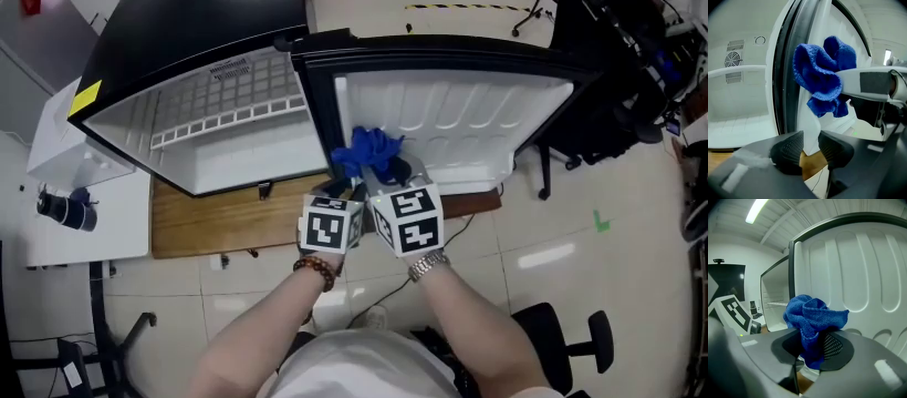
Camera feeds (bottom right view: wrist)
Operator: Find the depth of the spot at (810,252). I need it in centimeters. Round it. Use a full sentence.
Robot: The estimated depth of the spot at (810,252) from the camera is 11 centimeters.
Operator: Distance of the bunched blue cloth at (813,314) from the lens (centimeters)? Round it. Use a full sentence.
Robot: The range from the camera to the bunched blue cloth at (813,314) is 8 centimeters.
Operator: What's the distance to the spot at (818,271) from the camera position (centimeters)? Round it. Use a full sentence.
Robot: Along the camera's viewing axis, the spot at (818,271) is 10 centimeters out.
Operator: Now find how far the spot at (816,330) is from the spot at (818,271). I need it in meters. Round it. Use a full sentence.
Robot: Going straight from the spot at (818,271) to the spot at (816,330) covers 0.10 meters.
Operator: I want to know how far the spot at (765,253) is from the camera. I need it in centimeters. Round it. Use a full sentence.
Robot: The spot at (765,253) has a depth from the camera of 145 centimeters.
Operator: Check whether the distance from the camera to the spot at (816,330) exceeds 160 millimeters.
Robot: No
